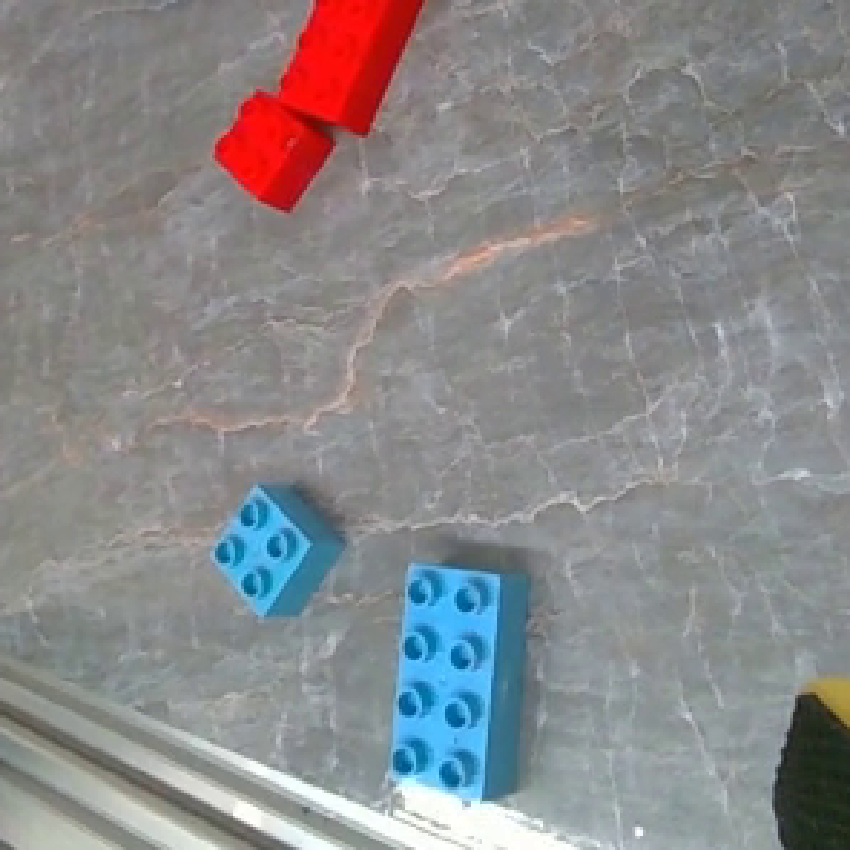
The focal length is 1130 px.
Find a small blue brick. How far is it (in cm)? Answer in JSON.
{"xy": [274, 547], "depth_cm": 37.0}
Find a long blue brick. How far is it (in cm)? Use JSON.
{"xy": [460, 682], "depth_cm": 32.2}
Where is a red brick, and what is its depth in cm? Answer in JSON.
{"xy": [354, 38], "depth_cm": 39.1}
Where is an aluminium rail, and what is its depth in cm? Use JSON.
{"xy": [156, 837], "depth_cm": 40.2}
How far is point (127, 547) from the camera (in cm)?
43.7
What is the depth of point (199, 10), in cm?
47.1
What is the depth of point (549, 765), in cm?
32.1
